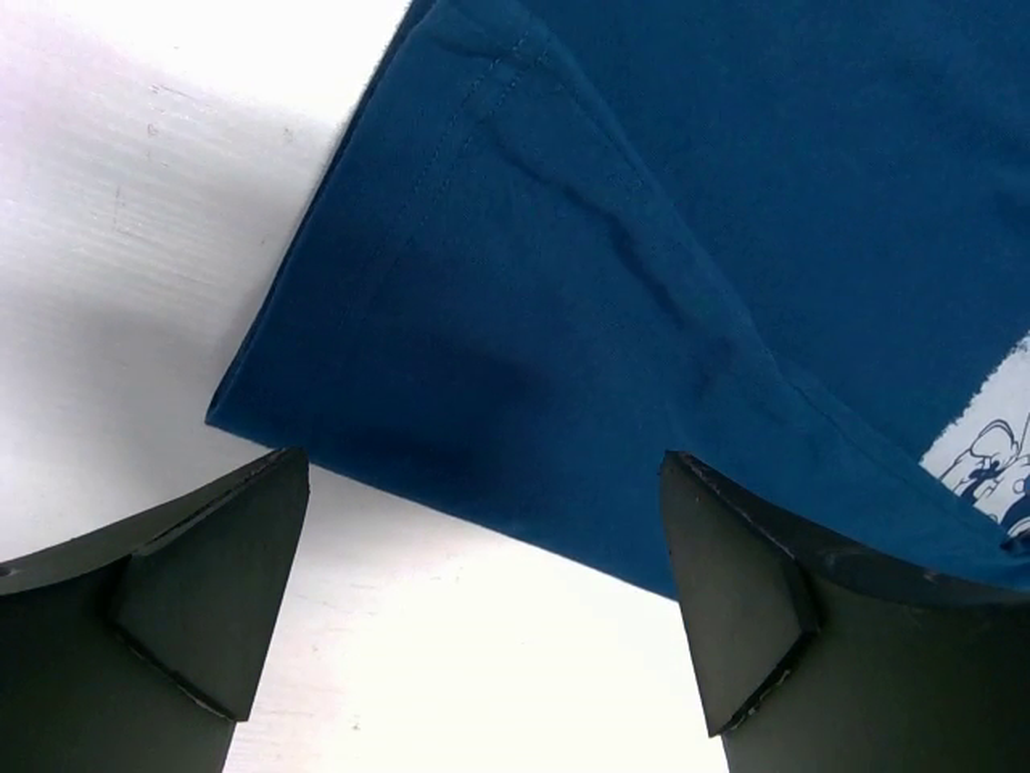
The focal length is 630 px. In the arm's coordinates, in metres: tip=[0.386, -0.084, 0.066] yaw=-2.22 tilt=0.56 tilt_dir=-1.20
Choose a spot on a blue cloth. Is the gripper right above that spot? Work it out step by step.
Blue cloth: at (609, 234)
Spot straight below the gripper: (435, 383)
Gap right in the image ≈ 0.053 m
Gap up in the image ≈ 0.043 m
Image right, in the arm's axes = (cos(yaw), sin(yaw)) = (cos(-2.22), sin(-2.22)) = (-0.605, -0.797)
Image up, in the arm's axes = (-sin(yaw), cos(yaw)) = (0.797, -0.605)
Move = gap right × image right + gap up × image up = 0.053 × (-0.605, -0.797) + 0.043 × (0.797, -0.605) = (0.002, -0.068) m
Target = tip + move = (0.386, -0.084) + (0.002, -0.068) = (0.388, -0.152) m
Distance to move = √(0.002² + (-0.068)²) = 0.068 m
Lined up (within 0.02 m)? 0.068 ≥ 0.02, so no
